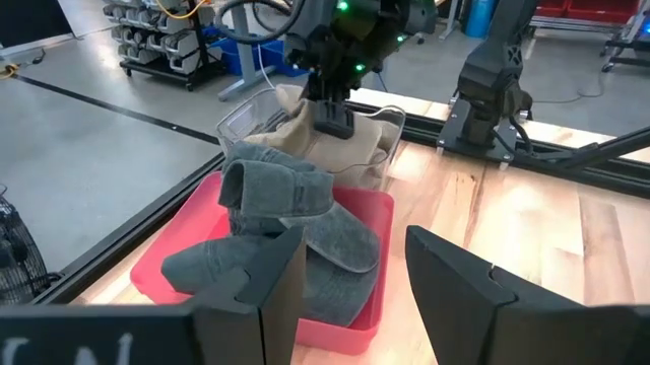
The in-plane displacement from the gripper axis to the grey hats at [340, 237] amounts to 0.2cm to the right and 10.7cm down.
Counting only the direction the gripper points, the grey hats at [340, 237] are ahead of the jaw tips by 19.7cm.
